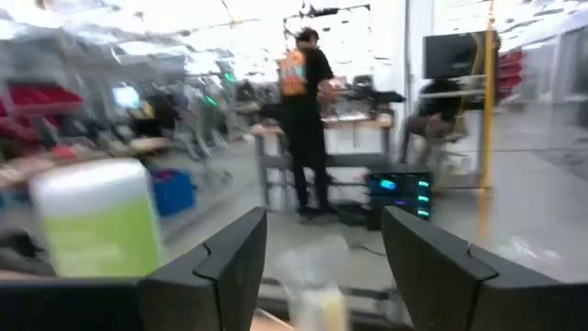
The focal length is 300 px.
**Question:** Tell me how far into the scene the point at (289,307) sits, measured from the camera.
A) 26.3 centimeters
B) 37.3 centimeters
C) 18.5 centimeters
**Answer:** B) 37.3 centimeters

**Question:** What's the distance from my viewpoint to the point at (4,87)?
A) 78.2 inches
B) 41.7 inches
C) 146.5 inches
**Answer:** C) 146.5 inches

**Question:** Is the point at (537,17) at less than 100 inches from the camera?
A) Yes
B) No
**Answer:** B) No

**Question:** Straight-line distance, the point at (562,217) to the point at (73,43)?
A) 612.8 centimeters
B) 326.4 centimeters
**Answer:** A) 612.8 centimeters

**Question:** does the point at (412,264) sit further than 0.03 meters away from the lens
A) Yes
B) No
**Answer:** A) Yes

